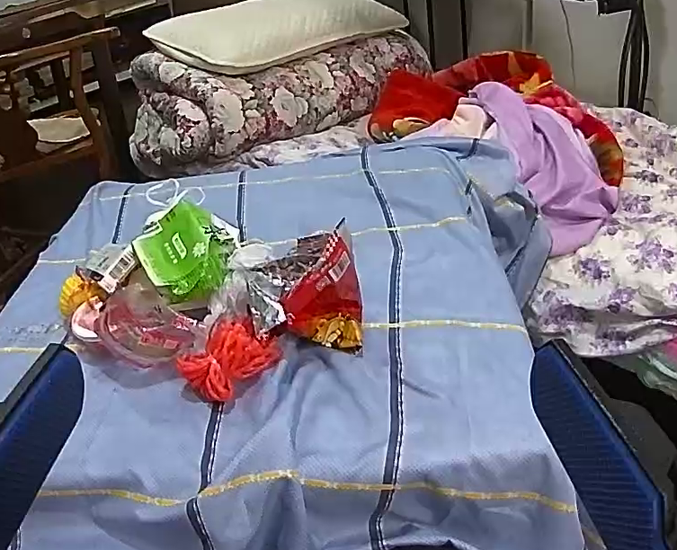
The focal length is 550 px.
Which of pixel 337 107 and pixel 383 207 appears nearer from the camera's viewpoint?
pixel 383 207

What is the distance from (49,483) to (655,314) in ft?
2.30

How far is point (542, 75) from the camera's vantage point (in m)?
1.13

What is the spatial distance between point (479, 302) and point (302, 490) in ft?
0.71

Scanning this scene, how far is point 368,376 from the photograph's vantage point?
1.320 ft

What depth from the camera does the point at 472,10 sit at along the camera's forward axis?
173.7 centimetres

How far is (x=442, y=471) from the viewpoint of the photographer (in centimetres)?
33.9

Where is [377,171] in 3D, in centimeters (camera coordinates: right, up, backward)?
(5.0, 13.2, -69.9)

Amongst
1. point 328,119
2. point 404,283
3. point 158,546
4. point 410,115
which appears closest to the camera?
point 158,546

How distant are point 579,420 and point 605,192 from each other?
0.77 meters

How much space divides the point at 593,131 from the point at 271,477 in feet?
3.28

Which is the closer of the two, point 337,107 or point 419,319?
point 419,319

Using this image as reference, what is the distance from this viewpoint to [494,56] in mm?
1215

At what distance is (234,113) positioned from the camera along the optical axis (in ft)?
3.97

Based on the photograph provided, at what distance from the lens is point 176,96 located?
128.6cm

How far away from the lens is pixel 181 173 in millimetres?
1349

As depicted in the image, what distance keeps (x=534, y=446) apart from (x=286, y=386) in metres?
0.18

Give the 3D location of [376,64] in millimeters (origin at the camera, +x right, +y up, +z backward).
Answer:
(109, 581, -1458)

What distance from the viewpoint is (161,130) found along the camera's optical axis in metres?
1.38

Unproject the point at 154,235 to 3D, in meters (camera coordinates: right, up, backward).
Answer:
(-0.157, 0.031, -0.455)

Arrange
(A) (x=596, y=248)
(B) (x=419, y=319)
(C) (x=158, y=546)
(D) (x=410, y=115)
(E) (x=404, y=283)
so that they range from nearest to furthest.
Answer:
(C) (x=158, y=546)
(B) (x=419, y=319)
(E) (x=404, y=283)
(A) (x=596, y=248)
(D) (x=410, y=115)

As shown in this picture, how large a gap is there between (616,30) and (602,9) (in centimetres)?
38.1

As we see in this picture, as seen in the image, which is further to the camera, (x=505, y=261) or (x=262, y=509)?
(x=505, y=261)
